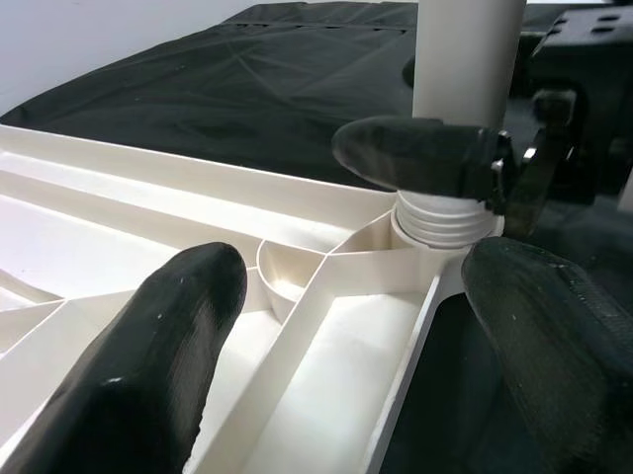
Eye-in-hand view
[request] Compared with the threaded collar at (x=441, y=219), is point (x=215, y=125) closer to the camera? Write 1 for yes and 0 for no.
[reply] 0
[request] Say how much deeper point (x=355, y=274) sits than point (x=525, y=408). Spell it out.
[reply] Five inches.
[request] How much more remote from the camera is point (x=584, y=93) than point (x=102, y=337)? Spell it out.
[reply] Three inches.
